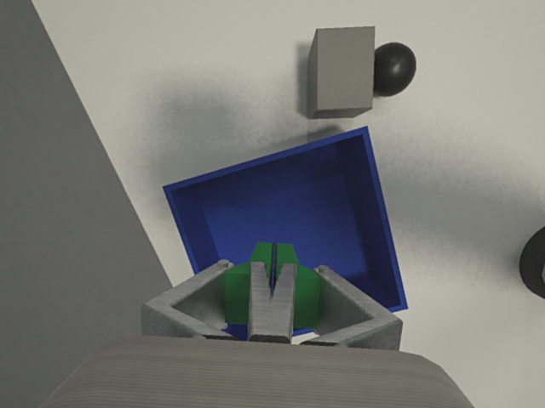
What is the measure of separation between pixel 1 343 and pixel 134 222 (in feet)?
2.903

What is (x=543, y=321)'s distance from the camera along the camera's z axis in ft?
0.974

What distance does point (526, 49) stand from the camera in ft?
0.816

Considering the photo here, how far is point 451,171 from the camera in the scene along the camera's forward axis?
0.886 feet

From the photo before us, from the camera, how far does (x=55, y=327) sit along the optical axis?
1213 millimetres

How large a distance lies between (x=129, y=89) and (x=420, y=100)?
0.923 ft

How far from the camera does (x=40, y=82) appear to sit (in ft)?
3.360

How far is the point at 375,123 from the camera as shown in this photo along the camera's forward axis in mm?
264

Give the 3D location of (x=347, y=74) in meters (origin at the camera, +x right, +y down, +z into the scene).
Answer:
(0.057, -0.098, 0.205)

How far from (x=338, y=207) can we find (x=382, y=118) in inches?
3.80

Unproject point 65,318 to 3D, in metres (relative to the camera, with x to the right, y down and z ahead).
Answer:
(-0.918, 0.509, 1.203)

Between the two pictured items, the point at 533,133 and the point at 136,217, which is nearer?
the point at 533,133

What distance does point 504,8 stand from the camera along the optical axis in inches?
9.57

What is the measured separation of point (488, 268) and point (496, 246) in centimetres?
2.4

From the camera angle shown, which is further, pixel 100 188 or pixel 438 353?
pixel 100 188

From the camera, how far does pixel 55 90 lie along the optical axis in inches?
40.46

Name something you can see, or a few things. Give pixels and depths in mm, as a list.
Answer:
- block (341,72): 205 mm
- bin (298,212): 278 mm
- ball (392,69): 216 mm

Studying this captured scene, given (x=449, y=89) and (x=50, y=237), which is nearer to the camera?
(x=449, y=89)
